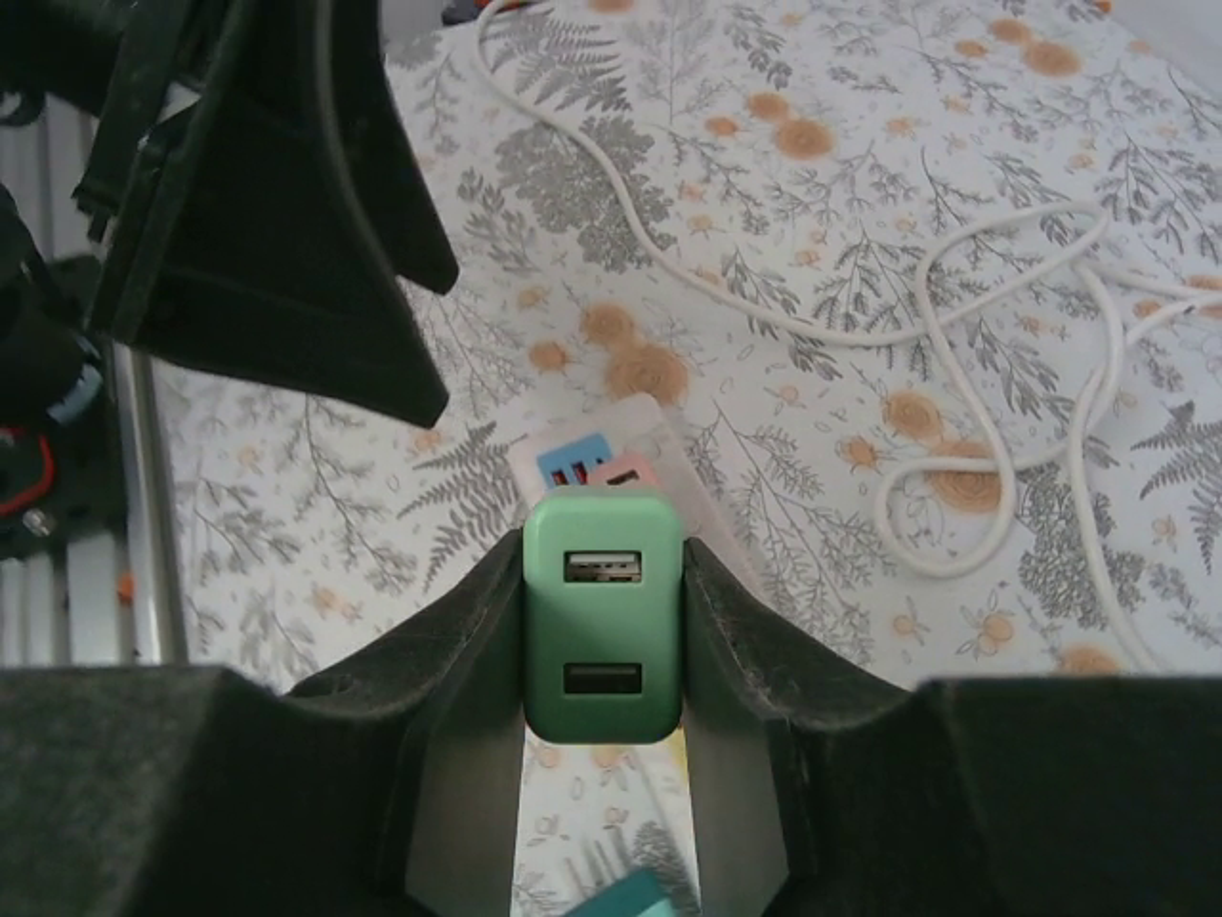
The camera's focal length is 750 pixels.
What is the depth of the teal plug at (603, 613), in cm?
11.8
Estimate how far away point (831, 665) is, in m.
0.083
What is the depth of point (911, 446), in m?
0.388
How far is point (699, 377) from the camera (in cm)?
41.3
